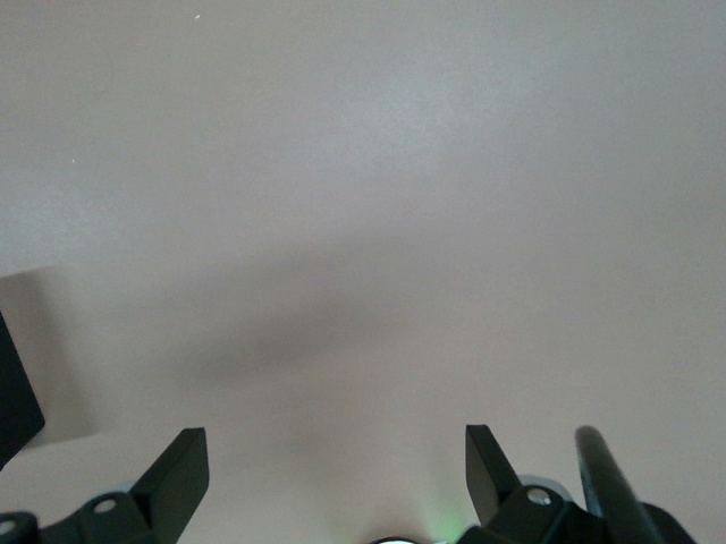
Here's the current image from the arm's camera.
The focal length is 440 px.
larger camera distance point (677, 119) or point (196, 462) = Point (677, 119).
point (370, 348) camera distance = 61.2 cm.
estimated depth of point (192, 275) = 58.7 cm.
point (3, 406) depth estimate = 57.3 cm.
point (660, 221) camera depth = 57.9 cm.
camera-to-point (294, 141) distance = 55.3 cm.
